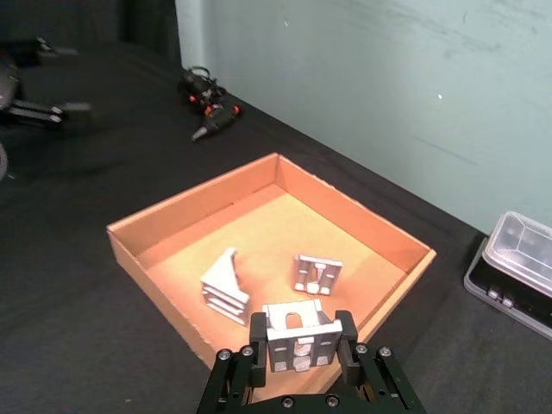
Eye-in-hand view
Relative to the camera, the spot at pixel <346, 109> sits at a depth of 30.3 in.
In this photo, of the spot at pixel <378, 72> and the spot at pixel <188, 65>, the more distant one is the spot at pixel <188, 65>.
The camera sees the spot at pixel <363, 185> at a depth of 17.2 in.
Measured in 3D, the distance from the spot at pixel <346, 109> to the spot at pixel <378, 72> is 4.4 in.
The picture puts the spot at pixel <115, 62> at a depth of 25.4 in.
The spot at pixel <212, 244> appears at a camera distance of 12.8 in.
